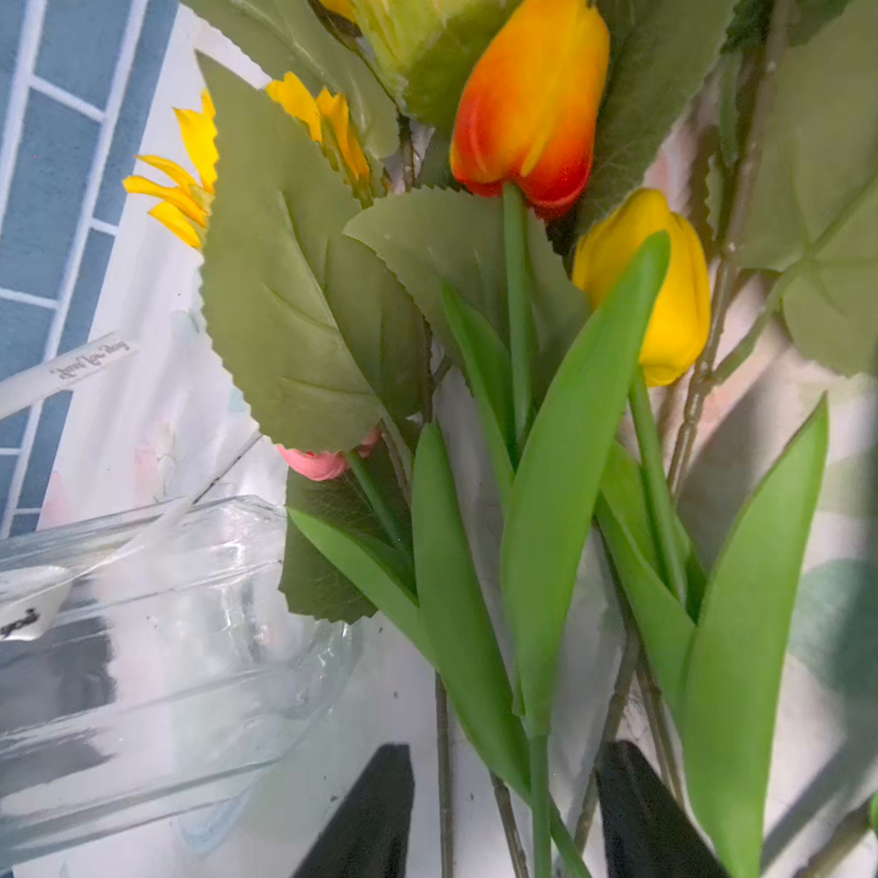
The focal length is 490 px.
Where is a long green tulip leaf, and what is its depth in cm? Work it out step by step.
Location: (581, 413)
Edges: (520, 464), (598, 485)
Size in the image = √((598 - 520)² + (485 - 464)²) = 81 px
Actual size ≈ 1.9 cm
Distance = focal length × actual size / size in the image = 490 × 1.9 / 81 = 11.5 cm
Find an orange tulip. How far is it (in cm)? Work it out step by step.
Location: (527, 114)
Edges: (463, 91), (597, 115)
Size in the image = √((597 - 463)² + (115 - 91)²) = 136 px
Actual size ≈ 3.1 cm
Distance = focal length × actual size / size in the image = 490 × 3.1 / 136 = 11.2 cm
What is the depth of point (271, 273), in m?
0.128
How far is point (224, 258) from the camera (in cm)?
12.1
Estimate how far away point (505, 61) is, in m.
0.107
